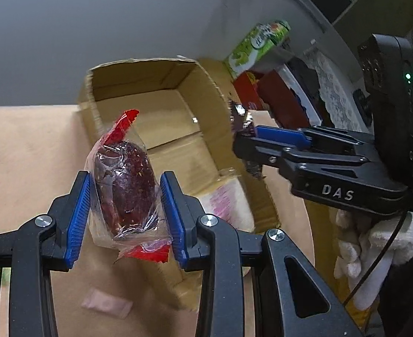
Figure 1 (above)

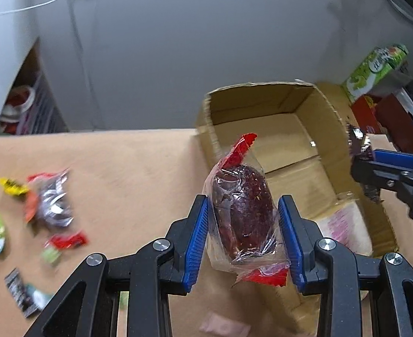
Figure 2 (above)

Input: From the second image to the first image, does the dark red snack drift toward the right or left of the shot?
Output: left
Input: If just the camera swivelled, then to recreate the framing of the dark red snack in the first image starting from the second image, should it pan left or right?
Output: right
